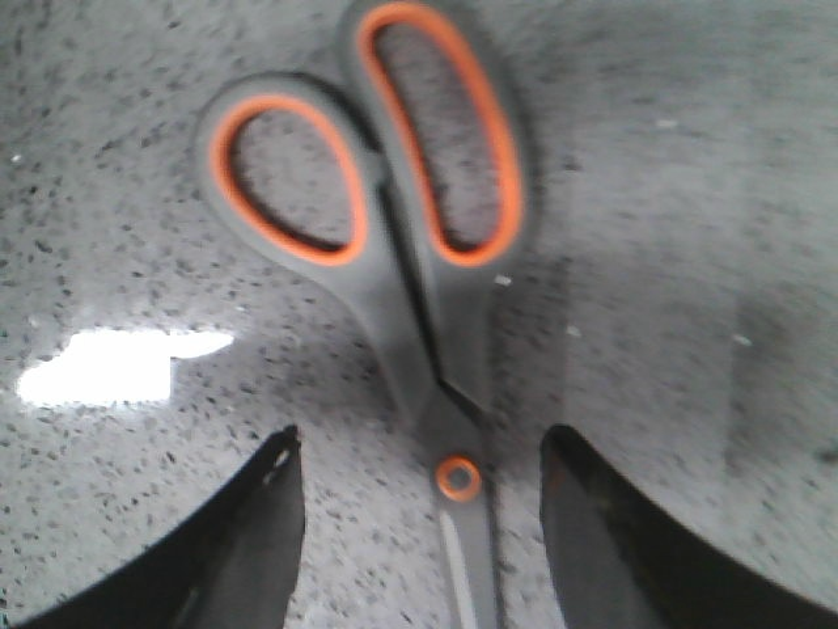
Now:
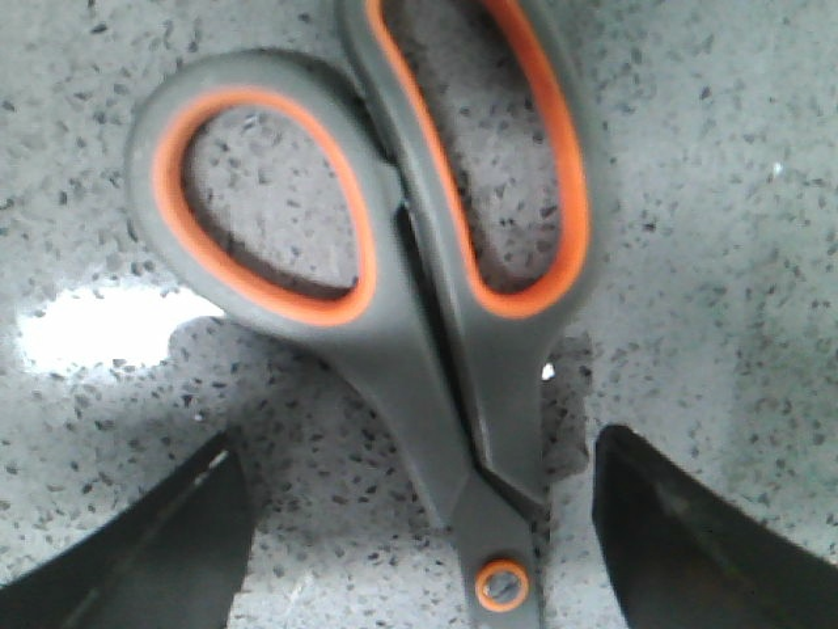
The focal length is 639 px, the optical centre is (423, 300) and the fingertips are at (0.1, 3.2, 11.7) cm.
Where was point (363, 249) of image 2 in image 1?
[356, 212]
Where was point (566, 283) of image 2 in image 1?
[503, 242]
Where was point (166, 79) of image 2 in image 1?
[221, 89]
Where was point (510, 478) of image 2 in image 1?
[463, 391]
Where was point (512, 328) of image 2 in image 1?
[464, 274]
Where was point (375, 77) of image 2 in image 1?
[365, 91]
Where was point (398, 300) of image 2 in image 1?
[380, 248]
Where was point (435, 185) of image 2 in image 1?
[407, 167]
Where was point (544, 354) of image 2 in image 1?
[488, 293]
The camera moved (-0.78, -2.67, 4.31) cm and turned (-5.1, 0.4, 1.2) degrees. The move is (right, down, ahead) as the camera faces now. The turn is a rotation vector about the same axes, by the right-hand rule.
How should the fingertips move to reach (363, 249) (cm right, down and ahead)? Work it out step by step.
Match in image 1: (356, 212)
Lens distortion: small
With the camera's turn undone = (356, 212) rotated by (5.1, -0.4, -1.2) degrees = (348, 155)
Parallax in y = 155 - 249 = -94 px
Pixels from centre = 155 - 300 = -145 px
Depth = (focal length * move down - pixels from centre * move ahead) / parallax = (639 * (-2.67) - (-145) * 4.31) / (-94) = (-1706.13 - (-624.95)) / (-94) = -1081.18 / (-94) = 11.5 cm
Right of the camera = (x - centre x) * depth / focal length = (363 - 423) * 11.5 / 639 = -1.1 cm
Down from the camera = (y - centre y) * depth / focal length = (249 - 300) * 11.5 / 639 = -0.9 cm
Offset = (right, down, depth) - fingertips = (-1.1, -0.9, 11.5) - (0.1, 3.2, 11.7) = (-1.2, -4.1, -0.2) cm
Between the fingers? no
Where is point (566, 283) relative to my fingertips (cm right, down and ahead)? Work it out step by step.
Match in image 1: (503, 242)
Lens distortion: small
With the camera's turn undone = (503, 242) rotated by (5.1, -0.4, -1.2) degrees = (498, 182)
Parallax in y = 182 - 283 = -101 px
Pixels from centre = 182 - 300 = -118 px
Depth = (focal length * move down - pixels from centre * move ahead) / parallax = (639 * (-2.67) - (-118) * 4.31) / (-101) = (-1706.13 - (-508.58)) / (-101) = -1197.55 / (-101) = 11.9 cm
Right of the camera = (x - centre x) * depth / focal length = (566 - 423) * 11.9 / 639 = 2.7 cm
Down from the camera = (y - centre y) * depth / focal length = (283 - 300) * 11.9 / 639 = -0.3 cm
Offset = (right, down, depth) - fingertips = (2.7, -0.3, 11.9) - (0.1, 3.2, 11.7) = (2.6, -3.5, 0.2) cm
Between the fingers? no
